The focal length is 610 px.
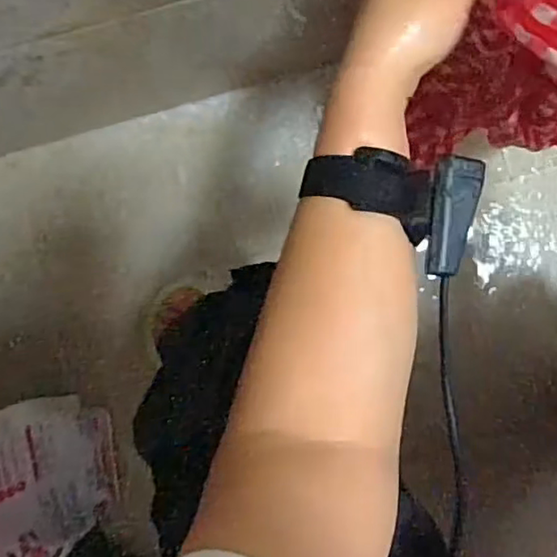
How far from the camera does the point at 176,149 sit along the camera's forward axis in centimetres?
78.7

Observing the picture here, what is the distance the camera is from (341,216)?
1.051 ft

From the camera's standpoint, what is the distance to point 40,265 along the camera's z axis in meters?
0.824

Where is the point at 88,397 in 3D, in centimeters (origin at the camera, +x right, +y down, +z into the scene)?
(-22.1, 13.5, 79.0)

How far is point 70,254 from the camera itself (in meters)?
0.820

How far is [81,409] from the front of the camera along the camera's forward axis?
2.545 feet

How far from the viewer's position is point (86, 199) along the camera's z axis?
809mm

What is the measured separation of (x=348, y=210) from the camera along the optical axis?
321 millimetres

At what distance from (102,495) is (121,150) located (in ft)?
1.355

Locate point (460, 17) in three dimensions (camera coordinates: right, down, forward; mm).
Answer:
(103, -149, 321)

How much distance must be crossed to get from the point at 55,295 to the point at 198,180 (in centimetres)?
23.2

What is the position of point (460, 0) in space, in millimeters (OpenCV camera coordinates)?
(102, -157, 316)

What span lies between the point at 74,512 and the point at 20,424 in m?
0.117

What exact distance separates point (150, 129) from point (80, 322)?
260mm

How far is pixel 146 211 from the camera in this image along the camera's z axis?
805 millimetres

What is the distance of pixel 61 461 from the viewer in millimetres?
737
